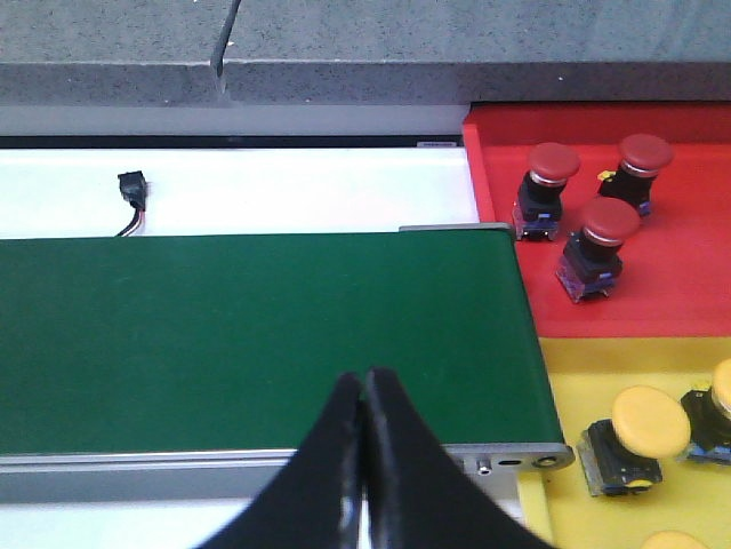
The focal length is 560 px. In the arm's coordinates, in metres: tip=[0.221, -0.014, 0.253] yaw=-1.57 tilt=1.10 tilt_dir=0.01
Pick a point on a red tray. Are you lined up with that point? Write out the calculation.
Red tray: pixel (674, 286)
Spot straight below the gripper: below the image
Offset right in the image: about 0.222 m
Offset up in the image: about 0.219 m
Image right, in the arm's axes = (cos(yaw), sin(yaw)) = (cos(-1.57), sin(-1.57)) = (0.001, -1.000)
Image up, in the arm's axes = (-sin(yaw), cos(yaw)) = (1.000, 0.001)
Move = offset right * image right + offset up * image up = 0.222 * (0.001, -1.000) + 0.219 * (1.000, 0.001) = (0.219, -0.222) m
Target = tip + move = (0.221, -0.014) + (0.219, -0.222) = (0.440, -0.236) m
Length of the move = sqrt(0.219^2 + (-0.222)^2) = 0.312 m
Lined up (within 0.02 m)? 0.312 >= 0.02, so no
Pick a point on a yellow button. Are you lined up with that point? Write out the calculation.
Yellow button: pixel (651, 422)
Spot straight below the gripper: below the image
Offset right in the image: about 0.133 m
Offset up in the image: about 0.076 m
Image right, in the arm's axes = (cos(yaw), sin(yaw)) = (cos(-1.57), sin(-1.57)) = (0.001, -1.000)
Image up, in the arm's axes = (-sin(yaw), cos(yaw)) = (1.000, 0.001)
Move = offset right * image right + offset up * image up = 0.133 * (0.001, -1.000) + 0.076 * (1.000, 0.001) = (0.076, -0.133) m
Target = tip + move = (0.221, -0.014) + (0.076, -0.133) = (0.297, -0.147) m
Length of the move = sqrt(0.076^2 + (-0.133)^2) = 0.153 m
Lined up (within 0.02 m)? 0.153 >= 0.02, so no
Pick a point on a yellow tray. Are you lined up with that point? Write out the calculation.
Yellow tray: pixel (589, 371)
Spot straight below the gripper: below the image
Offset right in the image: about 0.139 m
Offset up in the image: about 0.148 m
Image right, in the arm's axes = (cos(yaw), sin(yaw)) = (cos(-1.57), sin(-1.57)) = (0.001, -1.000)
Image up, in the arm's axes = (-sin(yaw), cos(yaw)) = (1.000, 0.001)
Move = offset right * image right + offset up * image up = 0.139 * (0.001, -1.000) + 0.148 * (1.000, 0.001) = (0.148, -0.139) m
Target = tip + move = (0.221, -0.014) + (0.148, -0.139) = (0.369, -0.153) m
Length of the move = sqrt(0.148^2 + (-0.139)^2) = 0.203 m
Lined up (within 0.02 m)? 0.203 >= 0.02, so no
